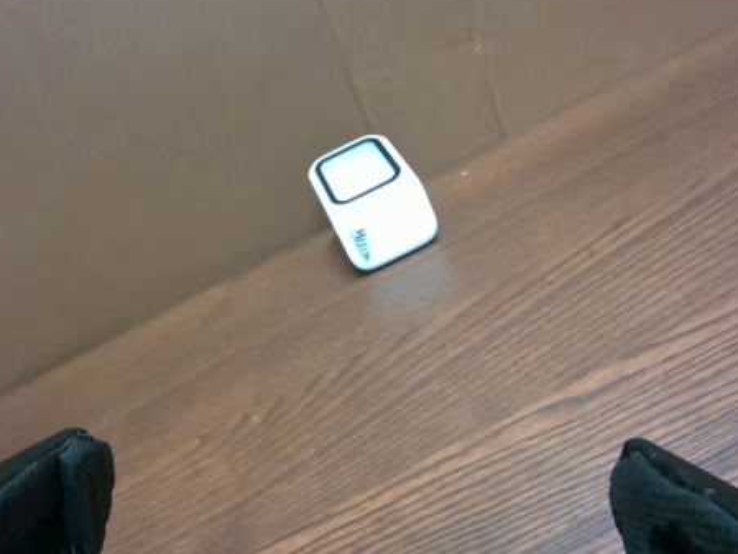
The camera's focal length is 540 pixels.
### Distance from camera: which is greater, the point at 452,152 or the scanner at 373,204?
the point at 452,152

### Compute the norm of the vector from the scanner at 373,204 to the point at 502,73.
about 10.3 inches

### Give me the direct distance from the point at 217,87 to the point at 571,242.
about 15.1 inches

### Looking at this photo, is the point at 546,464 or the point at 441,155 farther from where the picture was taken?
the point at 441,155

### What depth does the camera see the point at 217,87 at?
about 21.8 inches

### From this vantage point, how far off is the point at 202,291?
about 24.9 inches

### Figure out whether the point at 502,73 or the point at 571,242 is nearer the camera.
the point at 571,242

